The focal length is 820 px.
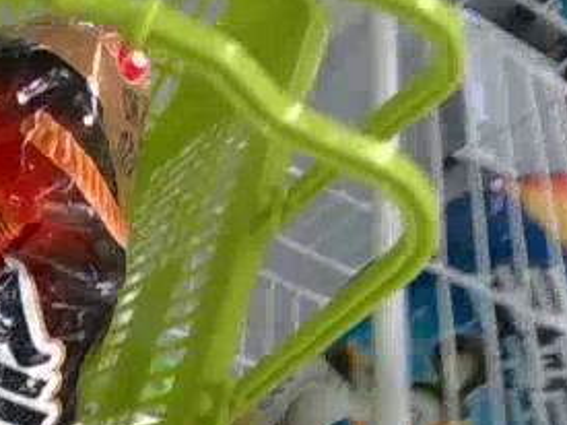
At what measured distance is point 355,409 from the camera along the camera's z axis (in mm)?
485

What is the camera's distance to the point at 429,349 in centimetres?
47.1

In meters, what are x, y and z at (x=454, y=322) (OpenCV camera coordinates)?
(0.094, 0.062, 0.473)

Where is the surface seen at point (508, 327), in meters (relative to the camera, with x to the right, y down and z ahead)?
(0.118, 0.061, 0.454)

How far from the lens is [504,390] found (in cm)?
44.0

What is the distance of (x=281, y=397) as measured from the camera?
1.709 feet

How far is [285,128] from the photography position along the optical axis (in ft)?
0.570

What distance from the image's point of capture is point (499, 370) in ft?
1.463

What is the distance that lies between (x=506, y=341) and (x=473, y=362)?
0.067 ft

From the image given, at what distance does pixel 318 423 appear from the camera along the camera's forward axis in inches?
19.43

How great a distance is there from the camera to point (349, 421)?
48.3 centimetres

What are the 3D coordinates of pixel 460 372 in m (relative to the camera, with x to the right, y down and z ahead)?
(0.094, 0.087, 0.457)

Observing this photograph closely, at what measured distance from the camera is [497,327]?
0.457 meters
